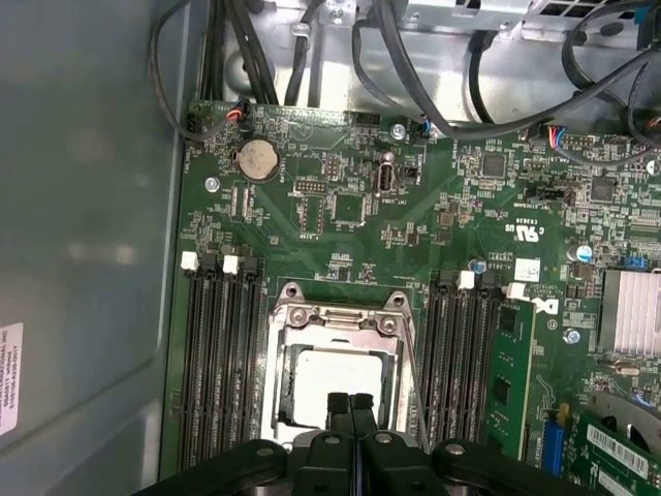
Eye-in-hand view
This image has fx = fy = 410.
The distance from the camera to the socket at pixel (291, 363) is 8.3 in.
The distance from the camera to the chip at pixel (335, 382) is 8.1 in.
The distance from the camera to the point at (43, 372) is 4.9 in.
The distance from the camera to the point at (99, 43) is 5.5 in.
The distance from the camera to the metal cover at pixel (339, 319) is 8.2 in.
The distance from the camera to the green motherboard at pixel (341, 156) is 8.4 in.
